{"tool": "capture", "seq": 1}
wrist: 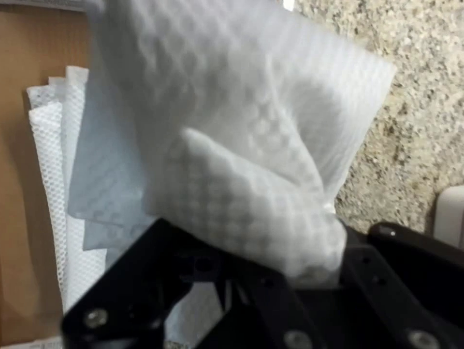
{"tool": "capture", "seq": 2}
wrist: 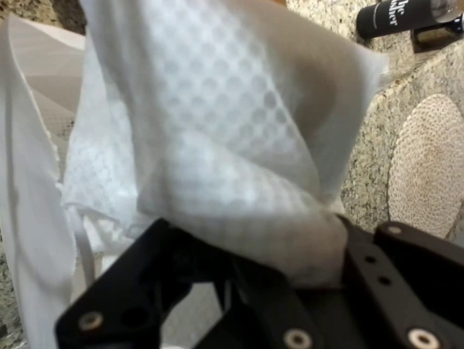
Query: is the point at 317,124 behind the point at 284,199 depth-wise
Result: yes
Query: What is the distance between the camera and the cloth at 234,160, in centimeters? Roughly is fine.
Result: Looks like 11 cm.
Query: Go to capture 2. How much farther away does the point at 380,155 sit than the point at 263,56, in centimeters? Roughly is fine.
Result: 61 cm farther.
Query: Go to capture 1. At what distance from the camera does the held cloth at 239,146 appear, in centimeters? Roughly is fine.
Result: The held cloth at 239,146 sits about 11 cm away.
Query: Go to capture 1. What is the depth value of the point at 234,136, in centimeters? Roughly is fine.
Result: It's 11 cm away.
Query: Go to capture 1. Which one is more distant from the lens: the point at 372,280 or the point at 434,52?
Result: The point at 434,52 is the farther one.
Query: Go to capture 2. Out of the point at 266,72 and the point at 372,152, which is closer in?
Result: Going with the point at 266,72.
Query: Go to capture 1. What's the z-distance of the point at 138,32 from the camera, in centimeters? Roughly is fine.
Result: Somewhere near 10 cm.
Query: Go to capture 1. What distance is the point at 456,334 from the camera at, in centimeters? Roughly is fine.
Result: It's about 8 cm away.
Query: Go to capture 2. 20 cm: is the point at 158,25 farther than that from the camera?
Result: no
